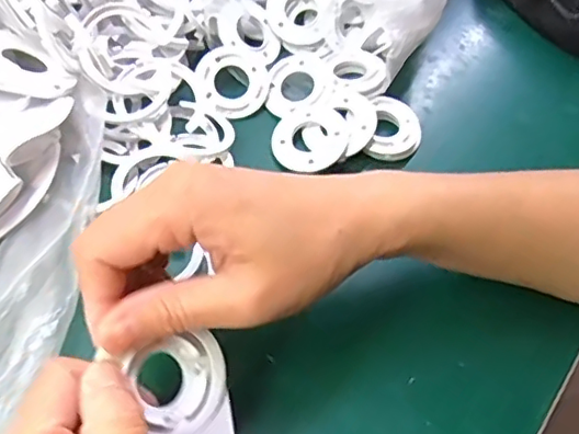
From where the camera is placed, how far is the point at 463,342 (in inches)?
12.64

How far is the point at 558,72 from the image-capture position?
44.3 cm

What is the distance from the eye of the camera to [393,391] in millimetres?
307

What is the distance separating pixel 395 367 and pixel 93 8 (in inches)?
10.12

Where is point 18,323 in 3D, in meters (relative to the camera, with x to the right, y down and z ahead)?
(-0.123, 0.048, 0.290)

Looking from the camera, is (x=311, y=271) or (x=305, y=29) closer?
(x=311, y=271)

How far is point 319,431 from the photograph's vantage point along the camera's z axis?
293 mm

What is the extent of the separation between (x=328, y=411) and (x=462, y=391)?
0.07 meters

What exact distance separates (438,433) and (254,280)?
130 mm

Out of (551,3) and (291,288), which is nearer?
(291,288)

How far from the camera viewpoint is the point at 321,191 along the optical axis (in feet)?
0.85

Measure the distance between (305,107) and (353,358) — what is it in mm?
157

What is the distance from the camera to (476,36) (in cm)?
45.8

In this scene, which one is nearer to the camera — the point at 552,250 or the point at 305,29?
the point at 552,250

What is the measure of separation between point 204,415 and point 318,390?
0.07 metres

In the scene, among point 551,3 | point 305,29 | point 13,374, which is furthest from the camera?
point 551,3

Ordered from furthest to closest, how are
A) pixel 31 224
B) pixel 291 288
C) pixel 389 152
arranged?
pixel 389 152 > pixel 31 224 > pixel 291 288

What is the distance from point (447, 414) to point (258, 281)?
133mm

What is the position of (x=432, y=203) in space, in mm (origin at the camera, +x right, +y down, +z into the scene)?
(61, -6, 271)

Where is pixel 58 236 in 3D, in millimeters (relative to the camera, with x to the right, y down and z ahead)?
(-113, 9, 313)

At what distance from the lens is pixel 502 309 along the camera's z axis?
0.33m

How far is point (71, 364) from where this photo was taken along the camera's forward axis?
0.24m

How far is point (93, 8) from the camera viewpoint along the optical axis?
1.185 feet
